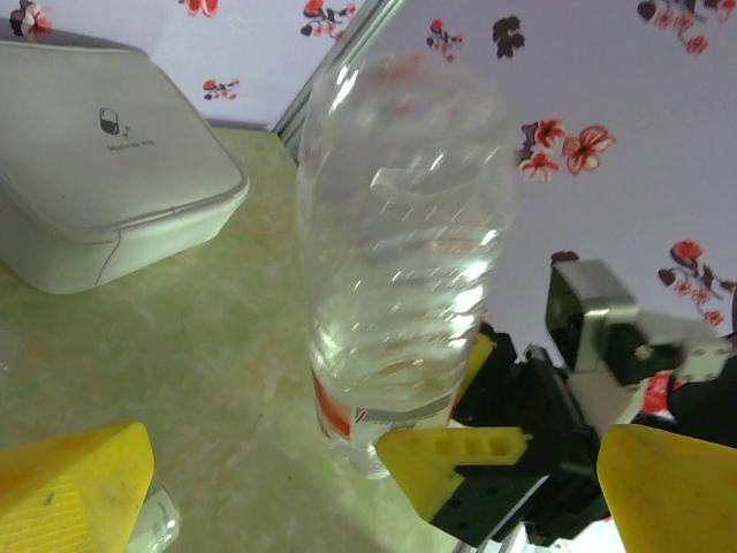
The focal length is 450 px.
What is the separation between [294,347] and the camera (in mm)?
583

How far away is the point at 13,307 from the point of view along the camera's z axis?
1.286 feet

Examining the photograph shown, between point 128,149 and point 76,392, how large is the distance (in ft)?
0.79

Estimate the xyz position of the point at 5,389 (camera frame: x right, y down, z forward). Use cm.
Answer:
(-28.9, 9.0, 35.6)

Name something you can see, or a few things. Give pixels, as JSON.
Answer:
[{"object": "clear bottle", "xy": [397, 254]}]

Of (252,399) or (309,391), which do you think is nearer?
(252,399)

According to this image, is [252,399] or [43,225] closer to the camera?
[43,225]

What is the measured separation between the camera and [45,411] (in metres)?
0.36

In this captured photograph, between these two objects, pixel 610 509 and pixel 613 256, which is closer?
pixel 610 509

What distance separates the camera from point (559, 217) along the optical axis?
0.66 meters

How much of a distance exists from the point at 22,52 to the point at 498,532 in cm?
56.3

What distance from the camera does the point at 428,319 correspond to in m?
0.16

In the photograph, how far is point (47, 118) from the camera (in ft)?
1.35

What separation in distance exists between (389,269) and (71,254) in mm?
351

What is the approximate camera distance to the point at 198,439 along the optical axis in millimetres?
436

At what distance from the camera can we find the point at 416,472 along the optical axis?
0.644ft

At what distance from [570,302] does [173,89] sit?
541mm

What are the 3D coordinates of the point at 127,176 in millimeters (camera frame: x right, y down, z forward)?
(-235, -96, 437)
